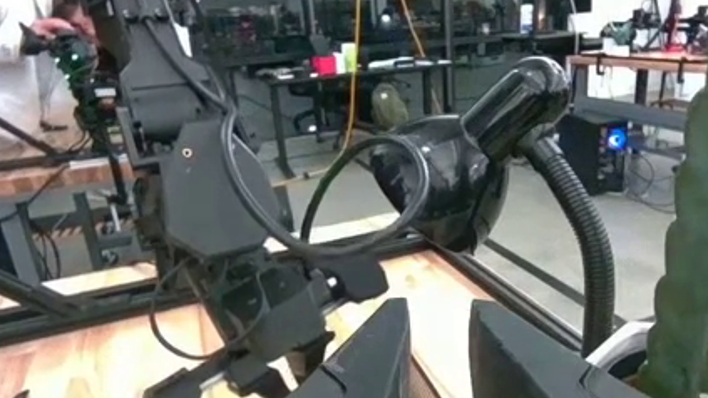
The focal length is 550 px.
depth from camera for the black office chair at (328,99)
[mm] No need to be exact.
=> 3890 millimeters
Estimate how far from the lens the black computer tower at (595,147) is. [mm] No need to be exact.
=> 3312 millimeters
